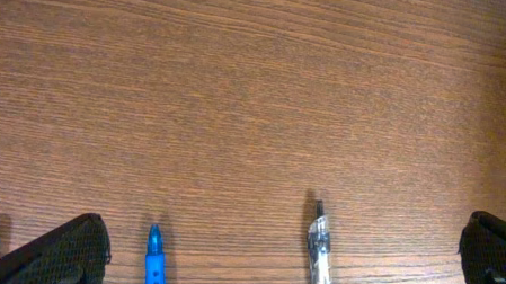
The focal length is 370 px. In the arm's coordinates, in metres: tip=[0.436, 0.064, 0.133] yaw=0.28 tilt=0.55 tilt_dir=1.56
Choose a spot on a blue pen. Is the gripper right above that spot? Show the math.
Blue pen: at (156, 258)
Going straight down, the gripper lands at: (249, 171)
Error right in the image ≈ -0.054 m
Error up in the image ≈ -0.050 m
Image right, in the arm's axes = (cos(yaw), sin(yaw)) = (cos(0.28), sin(0.28)) = (0.961, 0.276)
Image up, in the arm's axes = (-sin(yaw), cos(yaw)) = (-0.276, 0.961)
Move = error right * image right + error up * image up = -0.054 * (0.961, 0.276) + (-0.050) * (-0.276, 0.961) = (-0.038, -0.063) m
New position = tip + move = (0.436, 0.064) + (-0.038, -0.063) = (0.398, 0.001) m
Length of the move = sqrt((-0.038)^2 + (-0.063)^2) = 0.074 m
Lined up (within 0.02 m)? 0.074 >= 0.02, so no
